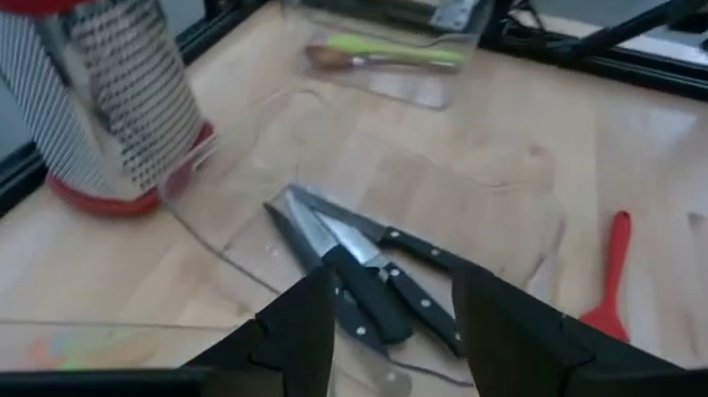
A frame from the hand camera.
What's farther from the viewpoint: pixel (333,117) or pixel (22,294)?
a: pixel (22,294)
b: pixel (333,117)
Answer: b
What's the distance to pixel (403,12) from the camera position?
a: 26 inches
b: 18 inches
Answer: a
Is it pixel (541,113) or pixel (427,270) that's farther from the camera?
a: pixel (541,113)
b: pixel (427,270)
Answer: a
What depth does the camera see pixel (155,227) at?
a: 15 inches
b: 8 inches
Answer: a
